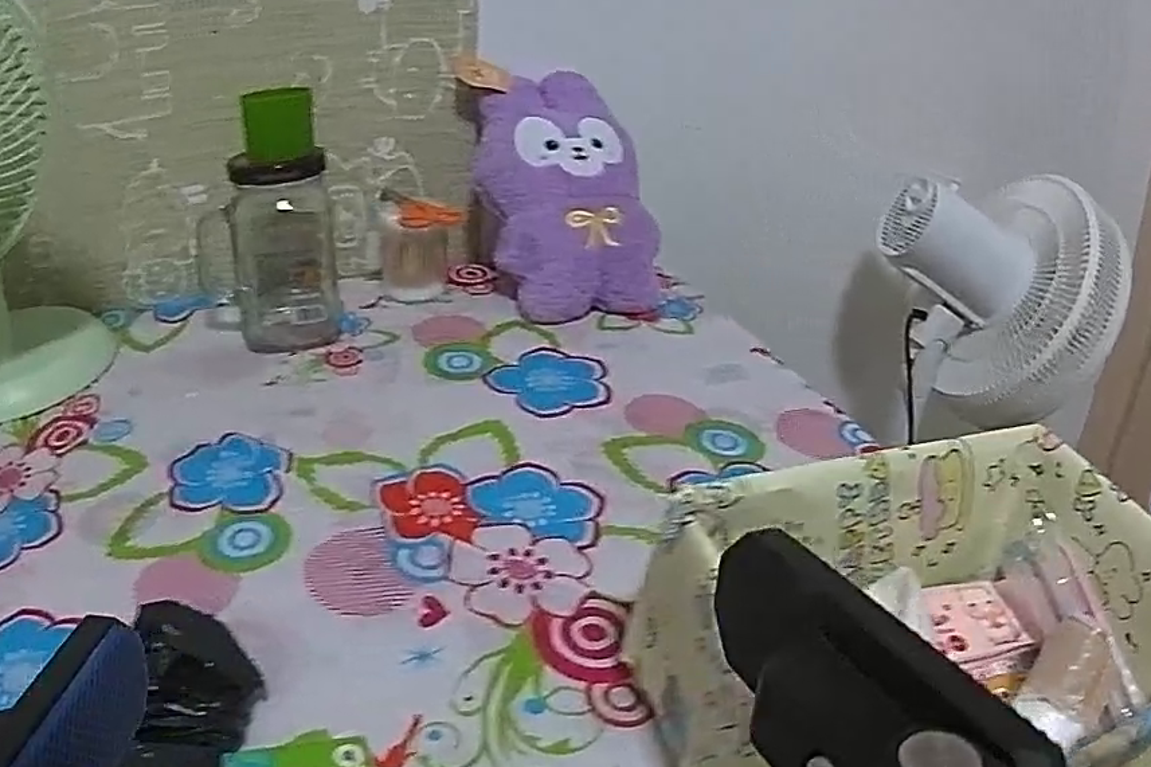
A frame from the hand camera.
I'd like to know the width of the purple plush at pixel [555, 175]. A rough figure will do.
Roughly 12 cm
Distance between the purple plush at pixel [555, 175] and the green lid at pixel [280, 114] please
A rough figure will do.
Roughly 22 cm
Find the depth of the purple plush at pixel [555, 175]. A rough figure will do.
Roughly 63 cm
